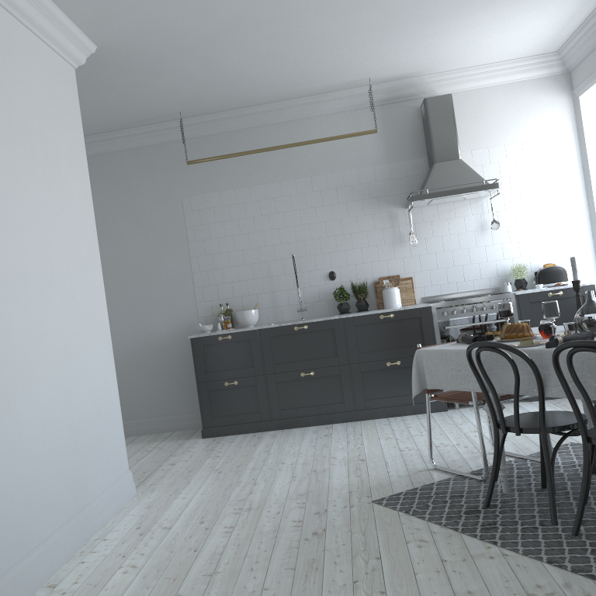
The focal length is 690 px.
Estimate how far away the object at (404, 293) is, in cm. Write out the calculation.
Edges: (375, 294), (414, 289)
Real size ~ 41.4 cm
Apparent size = sqrt((414 - 375)**2 + (294 - 289)**2) = 39 px
Distance = focal length * real size / apparent size = 690 * 41.4 / 39 = 732.5 cm
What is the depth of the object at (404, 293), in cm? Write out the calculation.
Edges: (375, 295), (414, 290)
Real size ~ 40.8 cm
Apparent size = sqrt((414 - 375)**2 + (295 - 290)**2) = 39 px
Distance = focal length * real size / apparent size = 690 * 40.8 / 39 = 721.8 cm
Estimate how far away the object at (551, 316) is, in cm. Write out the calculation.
Edges: (552, 300), (550, 337)
Real size ~ 19.5 cm
Apparent size = sqrt((552 - 550)**2 + (337 - 300)**2) = 37 px
Distance = focal length * real size / apparent size = 690 * 19.5 / 37 = 363.6 cm
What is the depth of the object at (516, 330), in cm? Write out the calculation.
Edges: (499, 336), (533, 333)
Real size ~ 19.8 cm
Apparent size = sqrt((533 - 499)**2 + (336 - 333)**2) = 34 px
Distance = focal length * real size / apparent size = 690 * 19.8 / 34 = 401.8 cm
